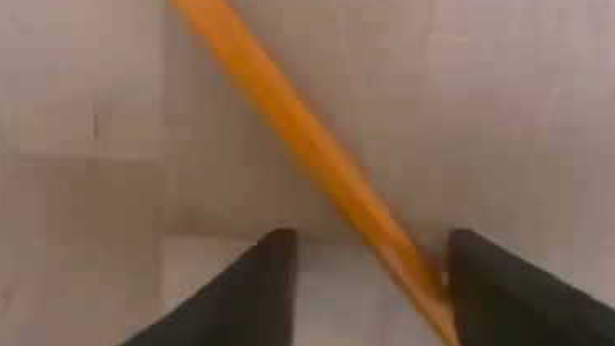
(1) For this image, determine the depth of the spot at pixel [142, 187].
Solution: roughly 8.7 centimetres
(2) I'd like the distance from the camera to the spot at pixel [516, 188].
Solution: roughly 9.2 centimetres
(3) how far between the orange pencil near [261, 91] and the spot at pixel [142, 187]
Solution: roughly 2.5 centimetres
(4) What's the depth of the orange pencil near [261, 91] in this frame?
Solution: roughly 8.1 centimetres
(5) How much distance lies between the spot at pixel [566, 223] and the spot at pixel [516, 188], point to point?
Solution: roughly 1.2 centimetres
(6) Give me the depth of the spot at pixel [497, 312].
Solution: roughly 8.1 centimetres
